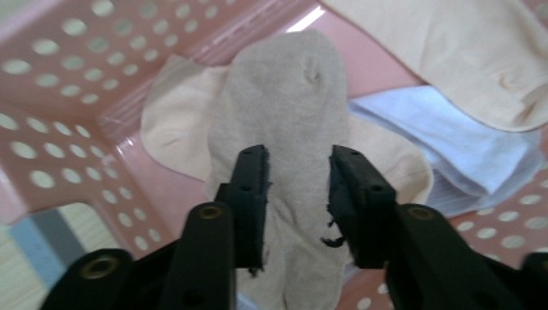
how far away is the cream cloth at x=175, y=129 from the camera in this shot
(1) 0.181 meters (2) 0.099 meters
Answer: (1)
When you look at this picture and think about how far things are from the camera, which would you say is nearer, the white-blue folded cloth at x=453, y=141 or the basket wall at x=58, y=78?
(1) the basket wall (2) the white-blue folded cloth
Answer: (1)
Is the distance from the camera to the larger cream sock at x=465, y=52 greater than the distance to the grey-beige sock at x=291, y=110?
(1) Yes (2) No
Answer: (1)
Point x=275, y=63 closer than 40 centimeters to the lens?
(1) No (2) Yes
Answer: (2)
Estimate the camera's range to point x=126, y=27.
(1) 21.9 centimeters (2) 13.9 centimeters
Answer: (2)
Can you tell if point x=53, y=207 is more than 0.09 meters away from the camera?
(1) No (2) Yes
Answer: (2)
